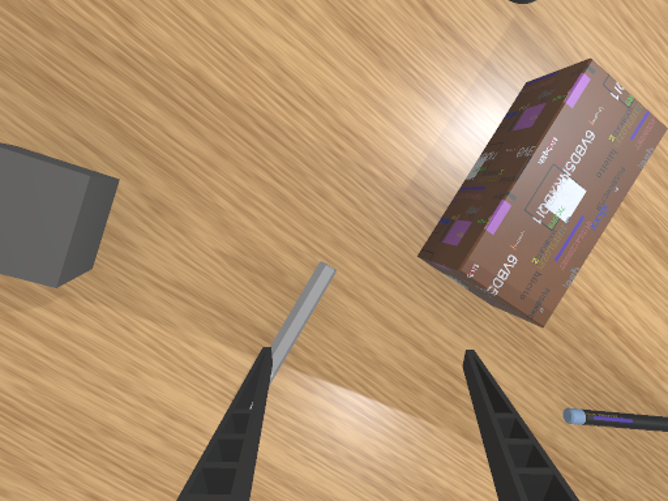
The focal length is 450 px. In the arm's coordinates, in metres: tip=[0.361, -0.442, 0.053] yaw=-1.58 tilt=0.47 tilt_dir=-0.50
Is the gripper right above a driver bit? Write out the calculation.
Driver bit: at (300, 315)
Going straight down, the gripper lands at: (330, 311)
Offset right in the picture ~ -0.016 m
Offset up in the picture ~ 0.001 m
Picture right, in the arm's axes = (cos(yaw), sin(yaw)) = (cos(-1.58), sin(-1.58)) = (-0.009, -1.000)
Picture up, in the arm's axes = (-sin(yaw), cos(yaw)) = (1.000, -0.009)
Move = offset right * picture right + offset up * picture up = -0.016 * (-0.009, -1.000) + 0.001 * (1.000, -0.009) = (0.001, 0.016) m
Goal = tip + move = (0.361, -0.442) + (0.001, 0.016) = (0.362, -0.426) m
Length of the move = sqrt(0.001**2 + 0.016**2) = 0.016 m
Lined up (within 0.02 m)? 0.016 < 0.02, so yes
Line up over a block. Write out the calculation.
Block: at (50, 215)
Going straight down, the gripper lands at: (330, 311)
Offset right in the picture ~ -0.106 m
Offset up in the picture ~ 0.050 m
Picture right, in the arm's axes = (cos(yaw), sin(yaw)) = (cos(-1.58), sin(-1.58)) = (-0.009, -1.000)
Picture up, in the arm's axes = (-sin(yaw), cos(yaw)) = (1.000, -0.009)
Move = offset right * picture right + offset up * picture up = -0.106 * (-0.009, -1.000) + 0.050 * (1.000, -0.009) = (0.051, 0.106) m
Goal = tip + move = (0.361, -0.442) + (0.051, 0.106) = (0.412, -0.336) m
Length of the move = sqrt(0.051**2 + 0.106**2) = 0.118 m
Lined up before moving (within 0.02 m)? 0.118 >= 0.02, so no
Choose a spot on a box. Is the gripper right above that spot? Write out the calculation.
Box: at (544, 191)
Going straight down, the gripper lands at: (330, 311)
Offset right in the picture ~ 0.081 m
Offset up in the picture ~ 0.059 m
Picture right, in the arm's axes = (cos(yaw), sin(yaw)) = (cos(-1.58), sin(-1.58)) = (-0.009, -1.000)
Picture up, in the arm's axes = (-sin(yaw), cos(yaw)) = (1.000, -0.009)
Move = offset right * picture right + offset up * picture up = 0.081 * (-0.009, -1.000) + 0.059 * (1.000, -0.009) = (0.058, -0.082) m
Goal = tip + move = (0.361, -0.442) + (0.058, -0.082) = (0.419, -0.524) m
Length of the move = sqrt(0.058**2 + (-0.082)**2) = 0.100 m
Lined up (within 0.02 m)? 0.100 >= 0.02, so no
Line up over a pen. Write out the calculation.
Pen: at (615, 419)
Going straight down, the gripper lands at: (330, 311)
Offset right in the picture ~ 0.164 m
Offset up in the picture ~ -0.070 m
Picture right, in the arm's axes = (cos(yaw), sin(yaw)) = (cos(-1.58), sin(-1.58)) = (-0.009, -1.000)
Picture up, in the arm's axes = (-sin(yaw), cos(yaw)) = (1.000, -0.009)
Move = offset right * picture right + offset up * picture up = 0.164 * (-0.009, -1.000) + (-0.070) * (1.000, -0.009) = (-0.071, -0.163) m
Goal = tip + move = (0.361, -0.442) + (-0.071, -0.163) = (0.290, -0.605) m
Length of the move = sqrt((-0.071)**2 + (-0.163)**2) = 0.178 m
Lined up before moving (within 0.02 m)? 0.178 >= 0.02, so no
